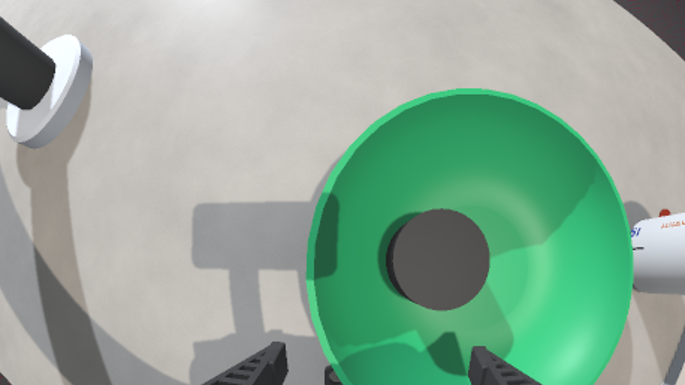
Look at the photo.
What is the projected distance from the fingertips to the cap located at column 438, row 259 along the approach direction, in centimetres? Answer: 1.1
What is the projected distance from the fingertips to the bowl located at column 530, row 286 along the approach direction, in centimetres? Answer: 3.8
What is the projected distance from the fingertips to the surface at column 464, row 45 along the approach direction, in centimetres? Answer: 8.3
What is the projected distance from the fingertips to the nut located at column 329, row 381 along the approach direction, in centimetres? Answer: 1.2
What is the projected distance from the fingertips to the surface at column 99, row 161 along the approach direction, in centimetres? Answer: 3.4
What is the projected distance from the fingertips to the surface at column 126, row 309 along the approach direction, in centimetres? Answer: 1.2
